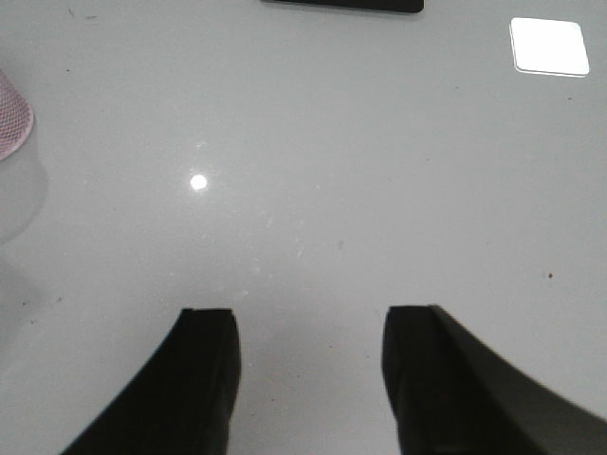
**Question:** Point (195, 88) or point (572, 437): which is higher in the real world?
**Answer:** point (572, 437)

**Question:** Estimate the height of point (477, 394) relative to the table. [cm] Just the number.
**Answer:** 23.2

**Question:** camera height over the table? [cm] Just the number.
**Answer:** 31.4

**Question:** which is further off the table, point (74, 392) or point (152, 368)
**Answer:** point (152, 368)

